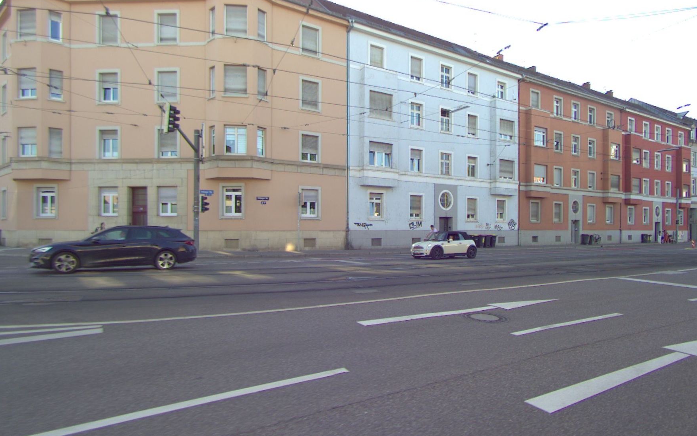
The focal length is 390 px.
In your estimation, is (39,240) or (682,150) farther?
(682,150)

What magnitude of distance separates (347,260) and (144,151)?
15518mm

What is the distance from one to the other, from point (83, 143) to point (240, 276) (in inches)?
788

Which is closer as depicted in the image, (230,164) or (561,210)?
(230,164)

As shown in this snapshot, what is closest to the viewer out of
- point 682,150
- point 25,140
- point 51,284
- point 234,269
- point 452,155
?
point 51,284

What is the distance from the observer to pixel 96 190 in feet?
80.0

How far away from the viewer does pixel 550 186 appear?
38.2 meters

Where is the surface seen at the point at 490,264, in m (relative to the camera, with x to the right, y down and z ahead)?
(5.37, 1.68, 14.59)

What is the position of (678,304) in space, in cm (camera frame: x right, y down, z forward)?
(650, 164, 752)

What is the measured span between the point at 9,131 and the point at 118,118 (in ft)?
25.5

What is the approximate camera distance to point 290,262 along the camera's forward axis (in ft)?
50.7

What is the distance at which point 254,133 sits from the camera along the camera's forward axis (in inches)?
921

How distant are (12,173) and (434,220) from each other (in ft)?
91.2

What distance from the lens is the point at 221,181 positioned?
23662 millimetres

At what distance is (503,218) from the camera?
34653 millimetres

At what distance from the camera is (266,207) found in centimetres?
2400

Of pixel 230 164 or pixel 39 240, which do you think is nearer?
pixel 230 164

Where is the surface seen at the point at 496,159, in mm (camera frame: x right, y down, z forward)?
(12797, -4851, 33488)

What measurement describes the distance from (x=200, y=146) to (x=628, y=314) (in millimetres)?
19005

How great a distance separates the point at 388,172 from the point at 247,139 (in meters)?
10.0

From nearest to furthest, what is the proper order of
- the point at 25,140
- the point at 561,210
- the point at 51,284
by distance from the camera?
1. the point at 51,284
2. the point at 25,140
3. the point at 561,210

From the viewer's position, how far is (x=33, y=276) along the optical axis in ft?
32.7

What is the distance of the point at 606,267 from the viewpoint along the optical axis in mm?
13889
